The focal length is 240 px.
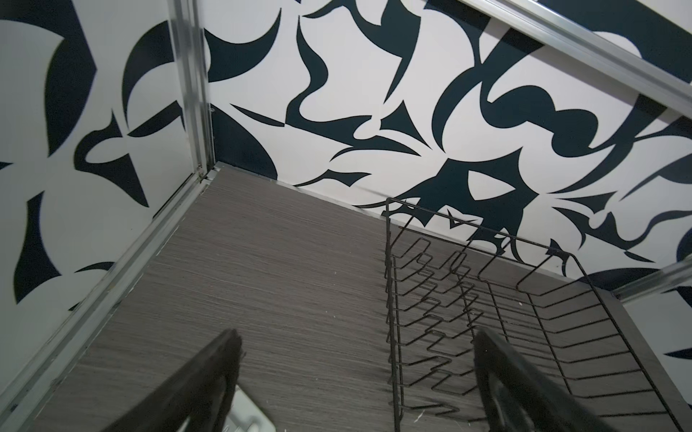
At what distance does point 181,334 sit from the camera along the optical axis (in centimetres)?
31.4

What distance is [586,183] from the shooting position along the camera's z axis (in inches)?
20.07

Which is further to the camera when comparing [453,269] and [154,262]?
[453,269]

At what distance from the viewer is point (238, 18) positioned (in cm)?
36.7

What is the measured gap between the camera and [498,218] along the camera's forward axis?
0.59 metres

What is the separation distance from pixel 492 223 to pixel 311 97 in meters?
0.51

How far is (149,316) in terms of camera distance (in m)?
0.31

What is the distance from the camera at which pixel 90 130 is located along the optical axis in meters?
0.29

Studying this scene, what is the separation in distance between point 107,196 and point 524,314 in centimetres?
75.9

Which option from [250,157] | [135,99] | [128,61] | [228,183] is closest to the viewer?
[128,61]

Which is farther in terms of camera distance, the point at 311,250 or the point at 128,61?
the point at 311,250

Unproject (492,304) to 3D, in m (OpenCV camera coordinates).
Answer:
(0.298, 0.198, 0.523)

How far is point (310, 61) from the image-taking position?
398 mm

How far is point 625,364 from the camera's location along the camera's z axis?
54.6cm

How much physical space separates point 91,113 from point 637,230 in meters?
1.05

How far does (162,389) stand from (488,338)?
97mm

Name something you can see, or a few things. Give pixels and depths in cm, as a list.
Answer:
- rack (487, 299): 52.7 cm

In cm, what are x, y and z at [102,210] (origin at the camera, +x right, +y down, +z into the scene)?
(-35.1, 0.5, 33.4)
